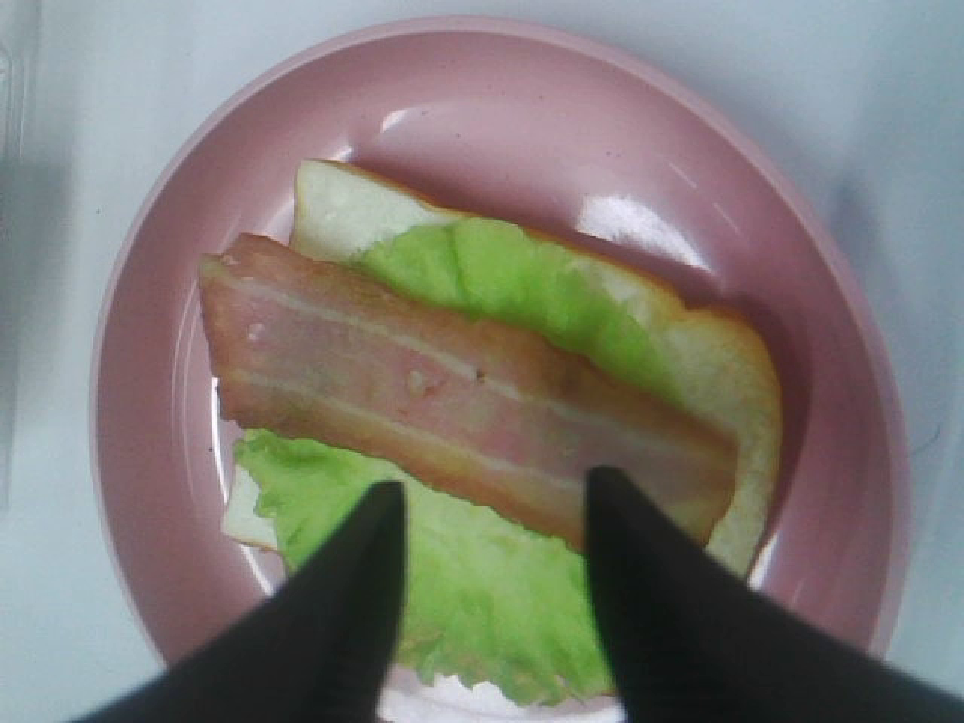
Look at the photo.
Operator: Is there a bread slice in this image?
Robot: Yes
